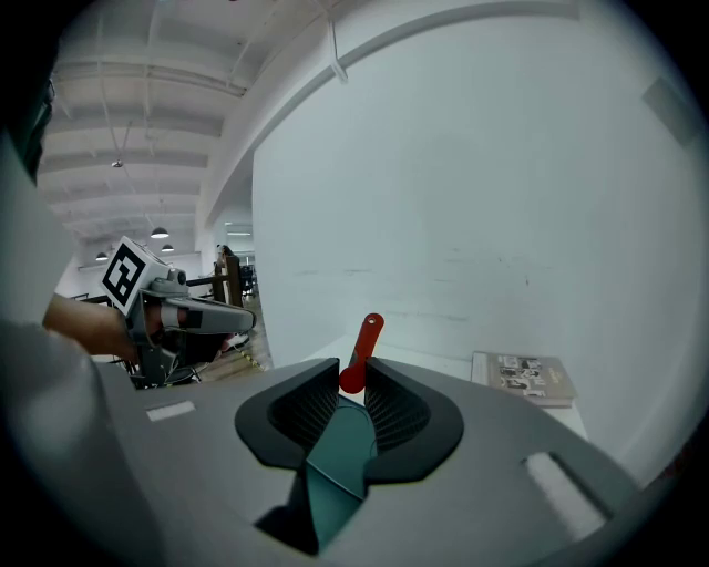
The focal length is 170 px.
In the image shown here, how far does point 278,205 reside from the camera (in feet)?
2.973

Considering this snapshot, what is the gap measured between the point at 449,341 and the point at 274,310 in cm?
107.2

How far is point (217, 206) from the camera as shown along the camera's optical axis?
2052 mm

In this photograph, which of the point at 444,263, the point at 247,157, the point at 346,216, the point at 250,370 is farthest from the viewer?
the point at 250,370

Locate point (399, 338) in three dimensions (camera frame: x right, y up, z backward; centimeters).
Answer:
(15.3, -21.2, -56.4)

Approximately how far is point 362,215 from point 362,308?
0.351 metres

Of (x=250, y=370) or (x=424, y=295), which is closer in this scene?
(x=424, y=295)

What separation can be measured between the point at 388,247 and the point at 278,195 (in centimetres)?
78.2

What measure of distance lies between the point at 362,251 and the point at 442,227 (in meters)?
0.285

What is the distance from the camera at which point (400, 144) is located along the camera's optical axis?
0.456 meters

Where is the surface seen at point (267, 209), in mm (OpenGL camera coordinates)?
(-589, 457, -994)

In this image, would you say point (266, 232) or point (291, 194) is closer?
point (291, 194)

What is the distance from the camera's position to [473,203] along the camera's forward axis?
0.373 meters

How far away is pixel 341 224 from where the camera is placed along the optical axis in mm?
647

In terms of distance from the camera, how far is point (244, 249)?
3799 millimetres

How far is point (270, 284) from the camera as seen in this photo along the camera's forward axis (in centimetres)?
106.8

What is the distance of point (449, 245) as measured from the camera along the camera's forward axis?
43.2cm
